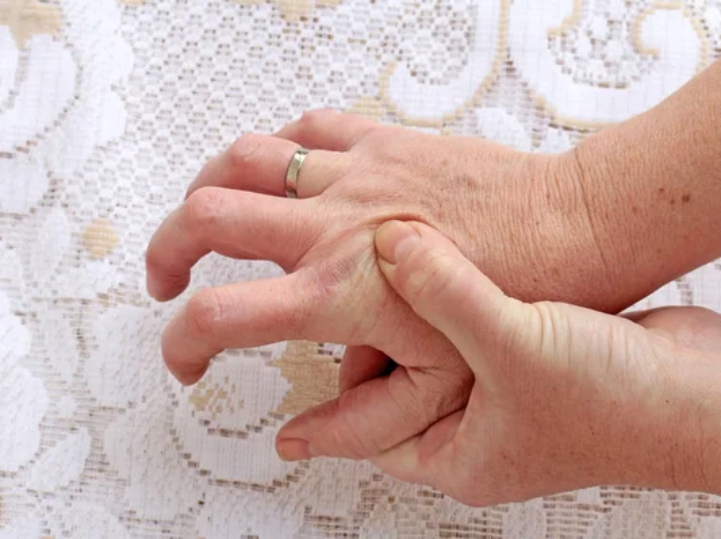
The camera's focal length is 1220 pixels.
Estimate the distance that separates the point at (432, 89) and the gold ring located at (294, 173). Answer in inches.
3.2 inches
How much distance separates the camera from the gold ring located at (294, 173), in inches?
17.8 inches
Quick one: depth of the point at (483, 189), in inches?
17.3 inches
